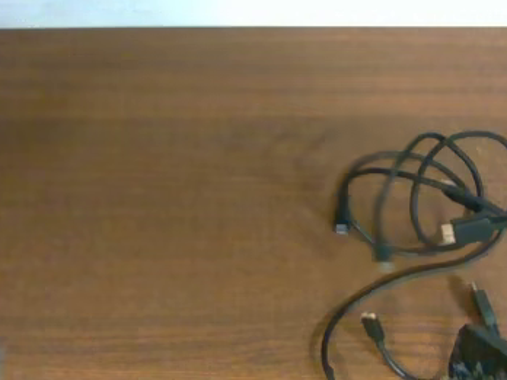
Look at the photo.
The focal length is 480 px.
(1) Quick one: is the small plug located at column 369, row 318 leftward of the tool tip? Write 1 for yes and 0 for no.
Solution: 0
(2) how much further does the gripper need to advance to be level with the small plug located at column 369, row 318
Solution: 10.5 inches
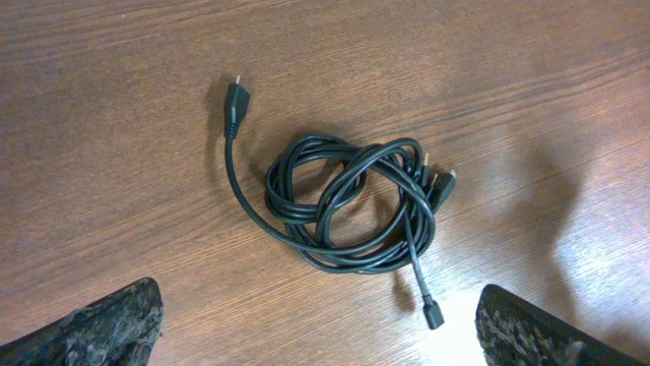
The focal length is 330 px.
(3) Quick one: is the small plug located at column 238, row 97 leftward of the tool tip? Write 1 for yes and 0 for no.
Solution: 1
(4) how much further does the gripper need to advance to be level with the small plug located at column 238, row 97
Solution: 7.9 inches
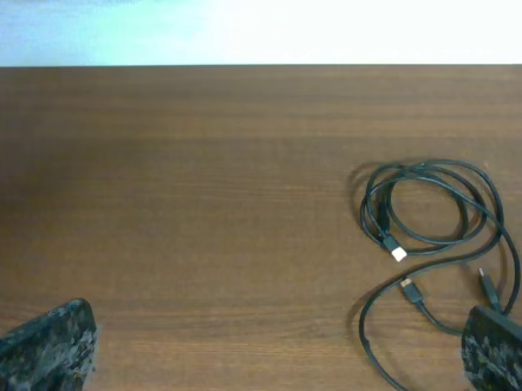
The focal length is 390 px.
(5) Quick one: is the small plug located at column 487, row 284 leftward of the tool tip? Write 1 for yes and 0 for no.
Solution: 0
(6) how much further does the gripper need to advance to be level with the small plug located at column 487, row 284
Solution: 11.0 inches
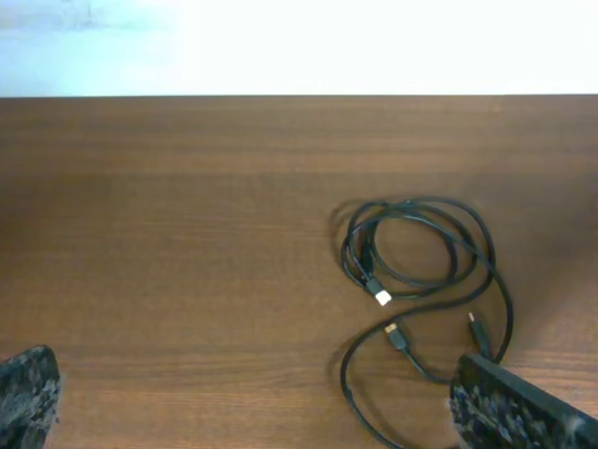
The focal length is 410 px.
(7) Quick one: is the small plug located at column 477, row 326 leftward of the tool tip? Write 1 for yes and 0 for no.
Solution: 0
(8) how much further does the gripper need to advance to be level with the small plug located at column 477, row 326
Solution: 11.1 inches
